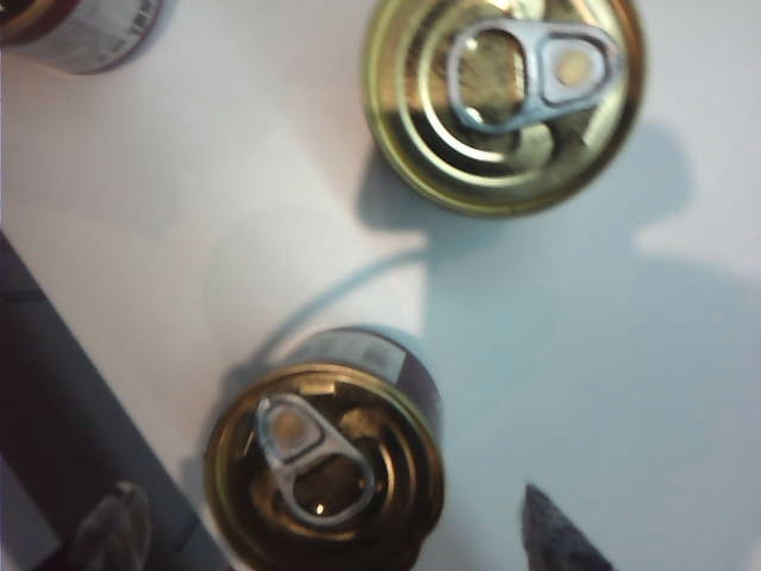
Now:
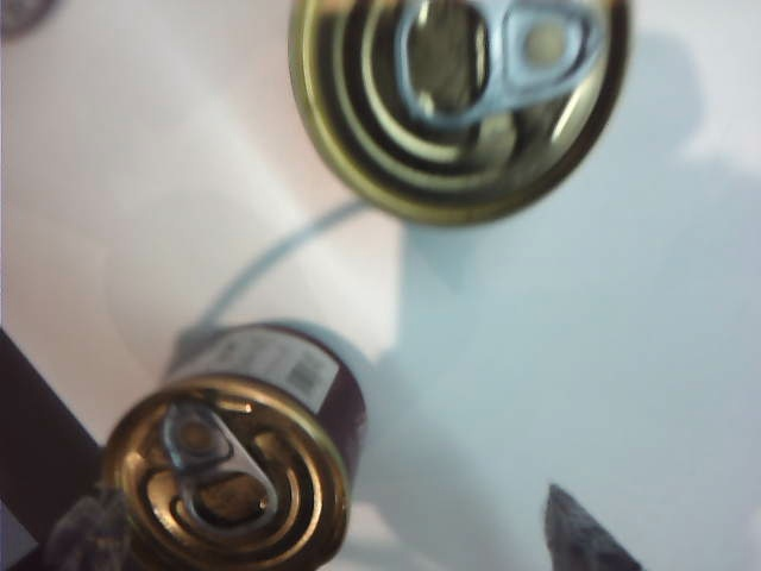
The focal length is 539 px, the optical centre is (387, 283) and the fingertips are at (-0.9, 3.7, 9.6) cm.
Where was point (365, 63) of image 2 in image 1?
[422, 82]
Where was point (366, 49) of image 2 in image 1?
[423, 70]
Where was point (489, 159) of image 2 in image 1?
[529, 162]
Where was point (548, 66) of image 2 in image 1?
[579, 83]
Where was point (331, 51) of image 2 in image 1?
[393, 71]
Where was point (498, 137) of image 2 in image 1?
[537, 144]
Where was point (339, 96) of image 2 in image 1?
[398, 109]
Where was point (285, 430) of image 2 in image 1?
[369, 405]
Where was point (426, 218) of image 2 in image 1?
[474, 211]
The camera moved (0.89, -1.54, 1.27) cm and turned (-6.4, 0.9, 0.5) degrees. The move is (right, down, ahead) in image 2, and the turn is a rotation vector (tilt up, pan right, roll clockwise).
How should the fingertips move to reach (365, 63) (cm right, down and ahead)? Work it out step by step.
Match in image 1: (422, 82)
Lens distortion: small
Without the rotation = (422, 82) rotated by (6.4, -0.9, -0.5) degrees = (413, 10)
Shift in y = 10 - 63 = -53 px
Pixels from centre = 10 - 283 = -273 px
Depth = (focal length × move down - pixels from centre × move ahead) / shift = (539 × (-1.54) - (-273) × 1.27) / (-53) = (-830.06 - (-346.71)) / (-53) = -483.35 / (-53) = 9.1 cm
Right of the camera = (x - centre x) × depth / focal length = (365 - 387) × 9.1 / 539 = -0.4 cm
Down from the camera = (y - centre y) × depth / focal length = (63 - 283) × 9.1 / 539 = -3.7 cm
From the fingertips = (right, down, depth) - fingertips = (-0.4, -3.7, 9.1) - (-0.9, 3.7, 9.6) = (0.5, -7.4, -0.5) cm
Between the fingers? no
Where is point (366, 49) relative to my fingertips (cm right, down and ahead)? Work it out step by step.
Match in image 1: (423, 70)
Lens distortion: small
Without the rotation = (423, 70) rotated by (6.4, -0.9, -0.5) degrees = (414, -3)
Shift in y = -3 - 49 = -52 px
Pixels from centre = -3 - 283 = -286 px
Depth = (focal length × move down - pixels from centre × move ahead) / shift = (539 × (-1.54) - (-286) × 1.27) / (-52) = (-830.06 - (-363.22)) / (-52) = -466.84 / (-52) = 9.0 cm
Right of the camera = (x - centre x) × depth / focal length = (366 - 387) × 9.0 / 539 = -0.4 cm
Down from the camera = (y - centre y) × depth / focal length = (49 - 283) × 9.0 / 539 = -3.9 cm
From the fingertips = (right, down, depth) - fingertips = (-0.4, -3.9, 9.0) - (-0.9, 3.7, 9.6) = (0.5, -7.6, -0.6) cm
Between the fingers? no
